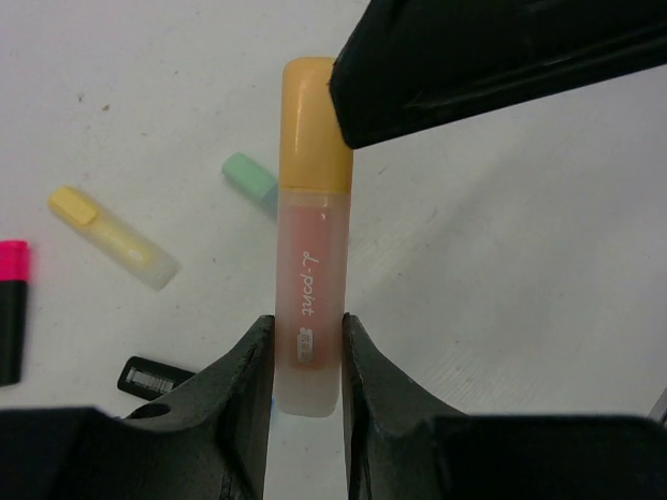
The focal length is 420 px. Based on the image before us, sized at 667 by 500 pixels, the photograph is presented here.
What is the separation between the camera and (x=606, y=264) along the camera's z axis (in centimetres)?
34.0

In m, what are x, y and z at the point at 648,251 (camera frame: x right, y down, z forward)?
(0.266, 0.001, 0.346)

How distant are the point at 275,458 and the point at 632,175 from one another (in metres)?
0.385

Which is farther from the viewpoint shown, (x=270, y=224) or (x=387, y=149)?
(x=387, y=149)

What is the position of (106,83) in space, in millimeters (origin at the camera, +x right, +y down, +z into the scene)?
(-208, -153, 385)

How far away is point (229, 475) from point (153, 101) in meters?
0.383

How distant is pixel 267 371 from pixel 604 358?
0.301 metres

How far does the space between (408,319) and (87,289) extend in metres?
0.243

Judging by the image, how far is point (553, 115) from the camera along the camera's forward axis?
0.394m

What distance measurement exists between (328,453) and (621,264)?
280mm

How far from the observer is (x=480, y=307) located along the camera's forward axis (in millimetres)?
322

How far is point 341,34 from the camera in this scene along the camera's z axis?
0.417 meters

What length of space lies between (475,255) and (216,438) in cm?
30.7

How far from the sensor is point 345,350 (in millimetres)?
121

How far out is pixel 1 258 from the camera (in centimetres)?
30.3

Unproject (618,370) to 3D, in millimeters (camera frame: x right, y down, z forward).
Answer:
(215, 91, 309)

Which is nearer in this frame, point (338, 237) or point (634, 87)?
point (338, 237)

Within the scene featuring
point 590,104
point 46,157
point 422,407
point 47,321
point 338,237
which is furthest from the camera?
point 590,104

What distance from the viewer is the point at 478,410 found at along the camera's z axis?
0.968 ft

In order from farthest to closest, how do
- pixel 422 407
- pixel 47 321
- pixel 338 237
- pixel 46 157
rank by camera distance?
pixel 46 157
pixel 47 321
pixel 338 237
pixel 422 407

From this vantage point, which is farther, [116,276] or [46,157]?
[46,157]

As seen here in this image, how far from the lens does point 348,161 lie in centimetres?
13.1

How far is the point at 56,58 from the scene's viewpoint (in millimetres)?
393
